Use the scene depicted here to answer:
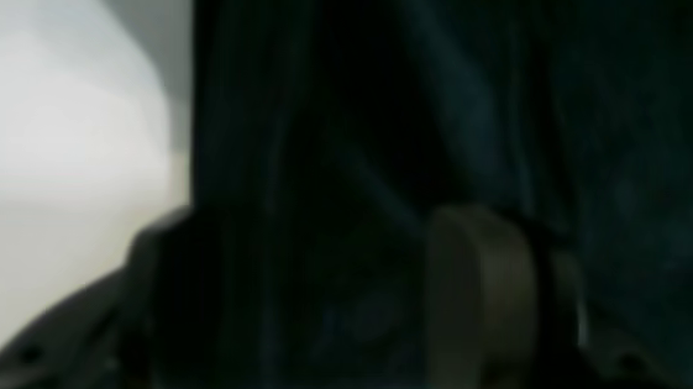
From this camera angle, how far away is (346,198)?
0.14 metres

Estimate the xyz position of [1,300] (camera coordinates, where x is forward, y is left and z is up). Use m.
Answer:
(0.127, 0.067, -0.021)

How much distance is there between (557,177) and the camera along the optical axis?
14.9 centimetres

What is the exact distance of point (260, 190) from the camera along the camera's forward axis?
0.443 ft

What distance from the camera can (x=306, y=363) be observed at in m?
0.13

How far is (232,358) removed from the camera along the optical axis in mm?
131

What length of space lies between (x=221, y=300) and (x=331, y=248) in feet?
0.08

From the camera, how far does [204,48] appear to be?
5.39 inches

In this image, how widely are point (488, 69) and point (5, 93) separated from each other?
0.316 feet

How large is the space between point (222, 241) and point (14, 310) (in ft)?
0.14

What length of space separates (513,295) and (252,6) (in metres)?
0.08

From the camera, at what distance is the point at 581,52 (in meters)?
0.15

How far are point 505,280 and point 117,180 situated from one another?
0.271 ft

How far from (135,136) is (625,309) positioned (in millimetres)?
112

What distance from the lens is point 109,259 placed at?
131 mm

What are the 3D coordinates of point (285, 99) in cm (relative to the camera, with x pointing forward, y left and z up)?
(13.7, 1.2, 1.8)

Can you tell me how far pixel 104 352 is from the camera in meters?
0.08

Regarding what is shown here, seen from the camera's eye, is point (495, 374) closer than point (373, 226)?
Yes

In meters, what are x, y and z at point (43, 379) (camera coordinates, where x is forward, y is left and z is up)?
(0.076, 0.035, -0.022)
